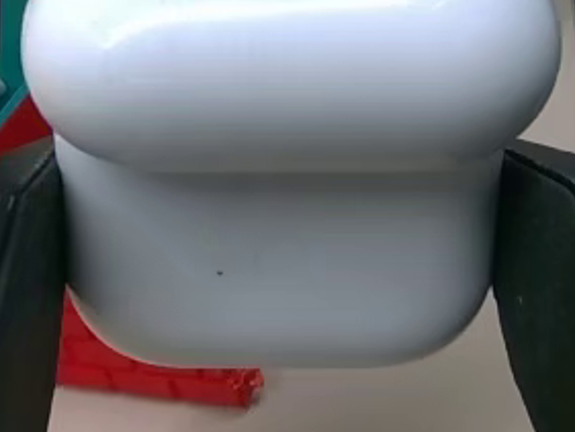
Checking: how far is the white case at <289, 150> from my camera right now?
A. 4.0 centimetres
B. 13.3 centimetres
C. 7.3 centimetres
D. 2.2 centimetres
C. 7.3 centimetres
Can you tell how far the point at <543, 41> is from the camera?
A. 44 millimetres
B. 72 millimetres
B. 72 millimetres
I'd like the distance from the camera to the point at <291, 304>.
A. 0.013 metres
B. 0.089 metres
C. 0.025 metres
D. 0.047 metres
B. 0.089 metres
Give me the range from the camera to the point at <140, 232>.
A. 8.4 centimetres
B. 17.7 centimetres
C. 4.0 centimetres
A. 8.4 centimetres
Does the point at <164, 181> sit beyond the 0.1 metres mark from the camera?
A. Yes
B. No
B. No
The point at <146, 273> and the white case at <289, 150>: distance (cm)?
2.4 centimetres
